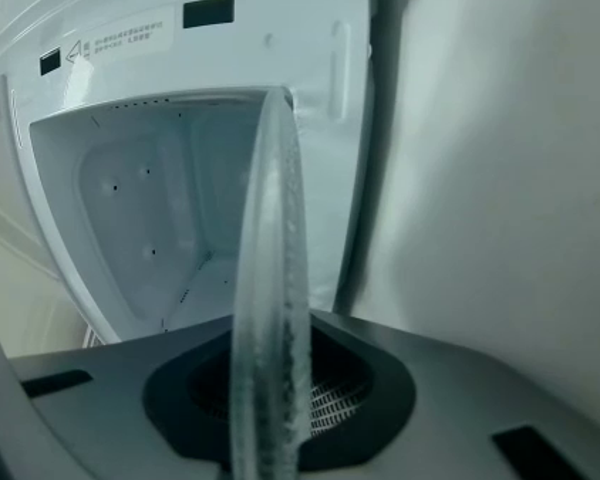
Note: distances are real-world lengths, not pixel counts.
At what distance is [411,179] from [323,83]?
0.177ft

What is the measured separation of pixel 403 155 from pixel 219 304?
0.33 meters

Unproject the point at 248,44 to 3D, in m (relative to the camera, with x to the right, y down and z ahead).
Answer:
(-0.019, -0.074, 0.060)

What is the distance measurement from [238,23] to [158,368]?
0.12 m

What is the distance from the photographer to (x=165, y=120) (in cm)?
23.0

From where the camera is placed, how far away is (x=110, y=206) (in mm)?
171

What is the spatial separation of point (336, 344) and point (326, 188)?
65 millimetres

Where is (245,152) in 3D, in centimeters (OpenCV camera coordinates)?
(-8.7, -13.9, 31.6)

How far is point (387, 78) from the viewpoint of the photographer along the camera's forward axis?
0.08 metres

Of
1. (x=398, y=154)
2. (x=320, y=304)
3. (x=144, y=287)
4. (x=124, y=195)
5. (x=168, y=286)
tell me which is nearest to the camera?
(x=398, y=154)

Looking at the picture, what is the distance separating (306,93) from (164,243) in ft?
1.01

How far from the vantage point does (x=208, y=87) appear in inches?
2.68

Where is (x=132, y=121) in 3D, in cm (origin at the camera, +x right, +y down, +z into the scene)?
(-18.0, -12.4, 16.9)

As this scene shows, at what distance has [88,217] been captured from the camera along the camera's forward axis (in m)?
0.14

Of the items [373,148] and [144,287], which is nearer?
[373,148]

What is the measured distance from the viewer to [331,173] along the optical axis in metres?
0.09

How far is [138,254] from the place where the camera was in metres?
0.23

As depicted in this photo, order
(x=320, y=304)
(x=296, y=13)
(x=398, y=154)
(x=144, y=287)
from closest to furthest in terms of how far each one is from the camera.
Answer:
(x=296, y=13)
(x=398, y=154)
(x=320, y=304)
(x=144, y=287)

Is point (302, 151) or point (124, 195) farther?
point (124, 195)

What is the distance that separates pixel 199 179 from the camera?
33.7cm

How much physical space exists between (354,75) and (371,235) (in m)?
0.08

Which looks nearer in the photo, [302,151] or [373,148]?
[302,151]

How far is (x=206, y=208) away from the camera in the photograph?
0.37 meters
